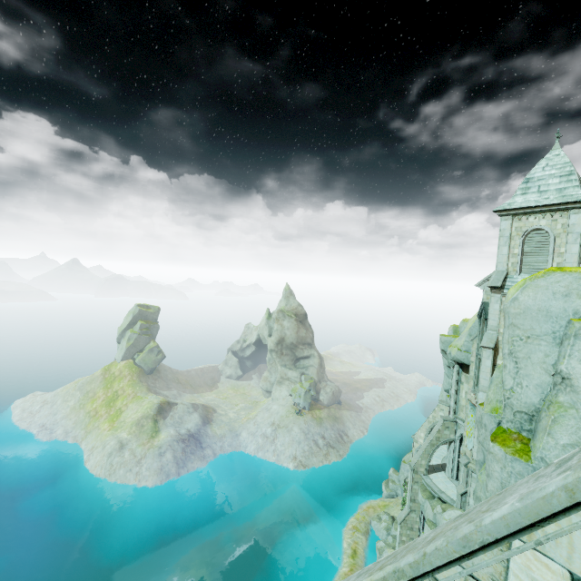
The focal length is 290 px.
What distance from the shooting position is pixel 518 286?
735 cm

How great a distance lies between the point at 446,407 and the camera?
35781 mm

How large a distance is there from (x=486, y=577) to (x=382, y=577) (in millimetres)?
1463

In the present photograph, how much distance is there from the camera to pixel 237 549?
42.7 metres

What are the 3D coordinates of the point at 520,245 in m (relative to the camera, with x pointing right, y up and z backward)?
(17.95, 3.50, -22.66)

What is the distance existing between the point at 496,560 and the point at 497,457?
4.93 metres

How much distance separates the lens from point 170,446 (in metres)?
53.2

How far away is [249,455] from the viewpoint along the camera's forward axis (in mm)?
58406

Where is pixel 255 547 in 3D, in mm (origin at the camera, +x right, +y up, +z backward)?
(-5215, -38400, -43344)

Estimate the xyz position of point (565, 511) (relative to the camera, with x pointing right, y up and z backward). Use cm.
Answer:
(243, -195, -257)

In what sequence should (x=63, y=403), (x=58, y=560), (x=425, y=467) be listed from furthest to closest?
(x=63, y=403), (x=58, y=560), (x=425, y=467)

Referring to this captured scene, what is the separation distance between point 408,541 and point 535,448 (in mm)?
37073

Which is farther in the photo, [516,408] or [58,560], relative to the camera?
[58,560]

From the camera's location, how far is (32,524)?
44781 mm

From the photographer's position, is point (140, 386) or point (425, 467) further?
point (140, 386)

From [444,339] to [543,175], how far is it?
17996 millimetres

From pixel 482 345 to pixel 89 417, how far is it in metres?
74.1

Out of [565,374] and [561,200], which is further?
[561,200]

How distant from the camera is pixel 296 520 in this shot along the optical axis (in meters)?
47.7

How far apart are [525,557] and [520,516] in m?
0.42

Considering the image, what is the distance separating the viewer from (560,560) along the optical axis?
261 centimetres

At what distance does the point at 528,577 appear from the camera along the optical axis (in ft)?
9.11

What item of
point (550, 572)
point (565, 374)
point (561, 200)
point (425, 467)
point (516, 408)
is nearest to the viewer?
point (550, 572)
